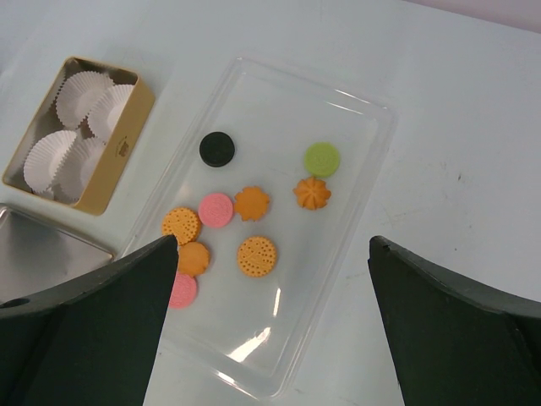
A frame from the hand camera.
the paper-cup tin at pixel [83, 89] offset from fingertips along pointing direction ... 333 millimeters
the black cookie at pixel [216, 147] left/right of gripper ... left
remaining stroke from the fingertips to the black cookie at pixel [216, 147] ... 247 millimeters
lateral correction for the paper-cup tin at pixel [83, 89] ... left
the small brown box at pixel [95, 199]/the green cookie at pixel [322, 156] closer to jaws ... the green cookie
